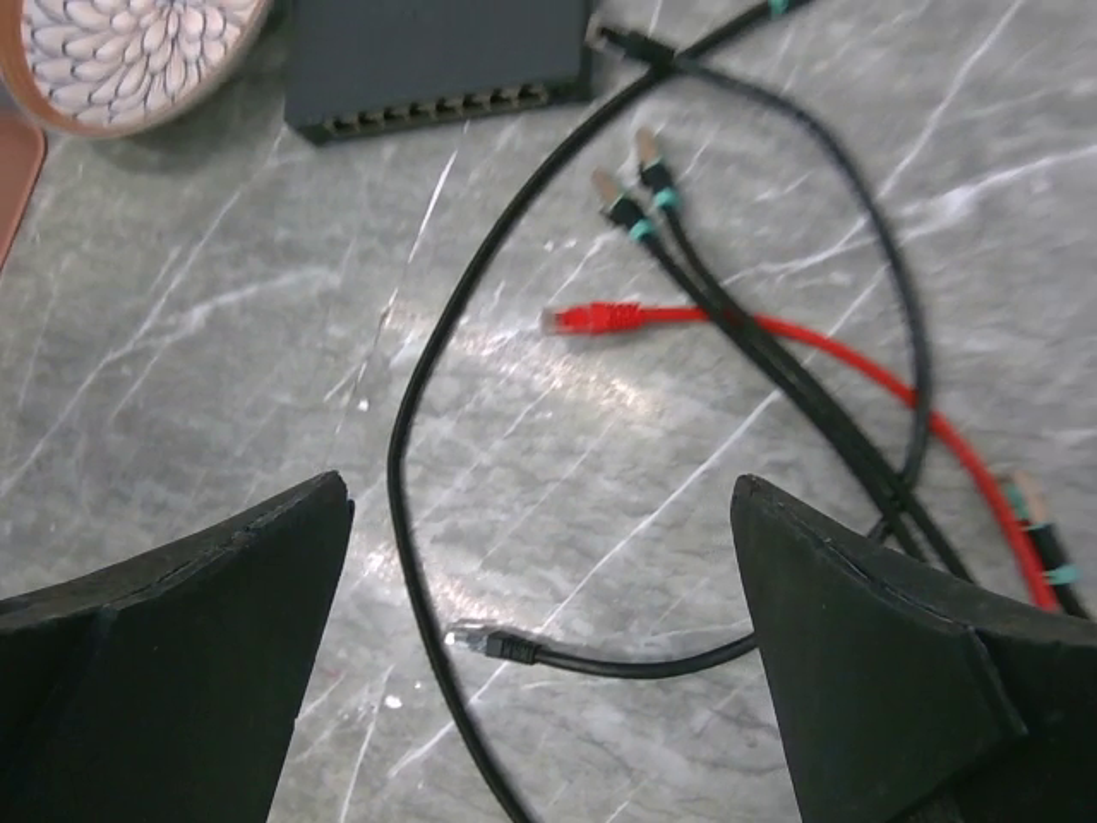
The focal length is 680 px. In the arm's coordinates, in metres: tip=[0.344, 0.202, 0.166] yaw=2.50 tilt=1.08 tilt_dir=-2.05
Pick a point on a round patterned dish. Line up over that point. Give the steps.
Round patterned dish: at (96, 67)
Where the gripper would land: (651, 510)
Gap right in the image: about -0.329 m
Gap up in the image: about 0.267 m
Image right, in the arm's axes = (cos(yaw), sin(yaw)) = (cos(2.50), sin(2.50)) = (-0.801, 0.598)
Image up, in the arm's axes = (-sin(yaw), cos(yaw)) = (-0.598, -0.801)
Move = gap right * image right + gap up * image up = -0.329 * (-0.801, 0.598) + 0.267 * (-0.598, -0.801) = (0.104, -0.411) m
Goal = tip + move = (0.344, 0.202) + (0.104, -0.411) = (0.448, -0.209) m
Distance to move = sqrt(0.104^2 + (-0.411)^2) = 0.424 m
Lined up before the move (within 0.02 m)? 0.424 >= 0.02, so no
